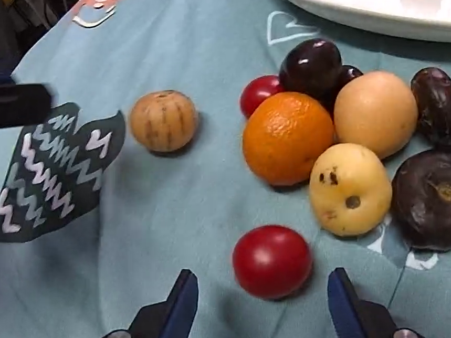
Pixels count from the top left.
Thinking about the orange fruit seen at [289, 130], would the white oval plate seen at [374, 0] need to go farther away from the camera or closer to the camera to end up in the same spot? Answer: closer
To move the red tomato seen at [272, 258] onto the spot where the orange fruit seen at [289, 130] is, which way and how far in camera left/right, up/down and forward/back? Give it in mm. Answer: right by 8 mm, up by 52 mm, forward by 12 mm
From the camera's view, compared with the white oval plate seen at [374, 0], is the red tomato seen at [272, 258] right or left? Answer: left
Relative to the white oval plate seen at [374, 0], is the orange fruit seen at [289, 130] up or down in the image? Answer: down
Is the red tomato seen at [272, 258] skinnier than 60 mm? True or false? Answer: true
